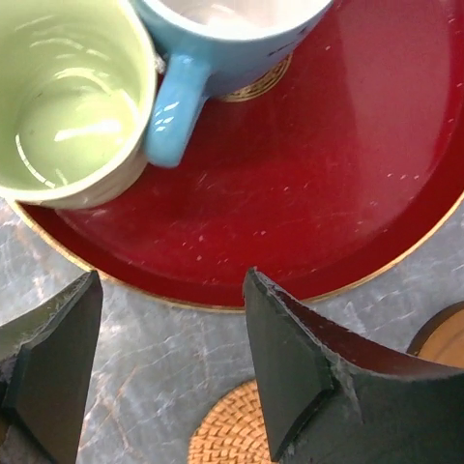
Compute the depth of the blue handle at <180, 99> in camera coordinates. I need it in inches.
5.9 inches from the camera.
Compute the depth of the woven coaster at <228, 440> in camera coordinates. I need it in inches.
9.3 inches from the camera.
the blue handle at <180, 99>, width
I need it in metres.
About 0.016 metres.
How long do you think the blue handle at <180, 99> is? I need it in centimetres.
Around 4.1 centimetres, longest side.
